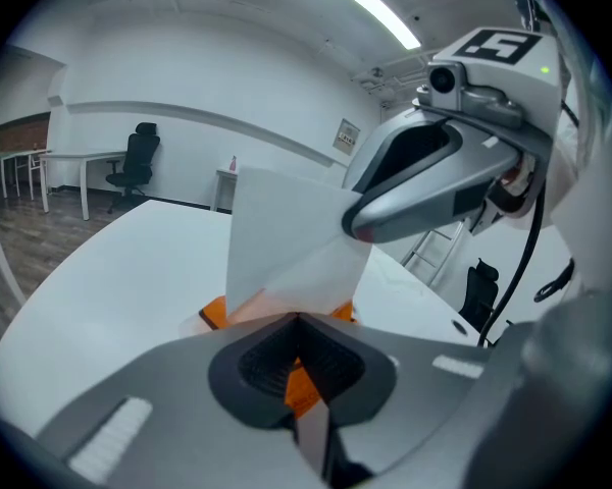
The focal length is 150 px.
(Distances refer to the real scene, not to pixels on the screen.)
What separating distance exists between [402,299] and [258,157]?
7.433 feet

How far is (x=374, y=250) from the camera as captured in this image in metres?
0.619

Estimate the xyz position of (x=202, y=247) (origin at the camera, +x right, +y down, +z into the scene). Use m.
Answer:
(-0.186, 0.005, 0.242)

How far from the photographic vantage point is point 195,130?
1.391m

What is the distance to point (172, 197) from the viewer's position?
5.493ft

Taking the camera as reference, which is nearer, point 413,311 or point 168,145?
point 413,311

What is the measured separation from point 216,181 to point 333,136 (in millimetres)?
1834

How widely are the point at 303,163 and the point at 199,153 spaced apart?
4.912ft

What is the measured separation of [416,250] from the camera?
159.6cm

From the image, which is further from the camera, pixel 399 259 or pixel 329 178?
pixel 329 178

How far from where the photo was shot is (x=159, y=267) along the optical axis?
16.0 centimetres

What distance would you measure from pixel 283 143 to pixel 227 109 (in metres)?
0.868

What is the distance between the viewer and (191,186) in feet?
5.669

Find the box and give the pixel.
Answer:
(215, 312)

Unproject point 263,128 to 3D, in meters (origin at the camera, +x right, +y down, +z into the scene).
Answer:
(-0.542, -1.541, 1.695)

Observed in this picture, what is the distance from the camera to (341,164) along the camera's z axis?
2397 mm

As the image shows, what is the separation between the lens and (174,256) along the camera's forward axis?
7.55 inches

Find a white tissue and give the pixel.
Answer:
(278, 235)

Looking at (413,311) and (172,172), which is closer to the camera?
(413,311)
